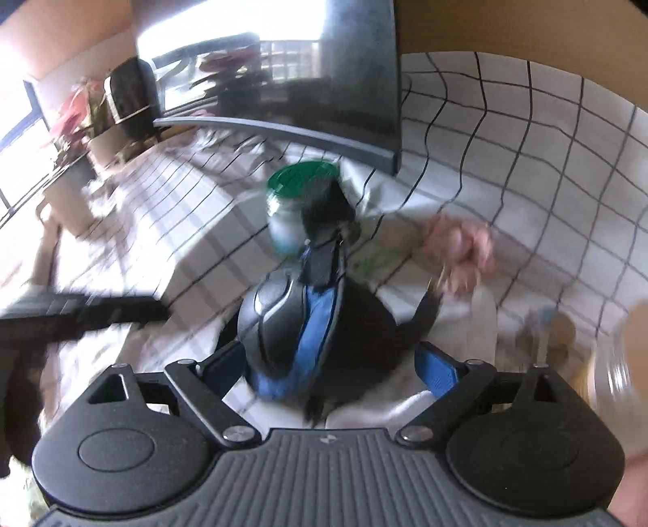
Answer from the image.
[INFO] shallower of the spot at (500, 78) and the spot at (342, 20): the spot at (342, 20)
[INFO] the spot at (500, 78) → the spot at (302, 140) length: 201 millimetres
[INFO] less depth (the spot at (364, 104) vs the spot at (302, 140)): the spot at (364, 104)
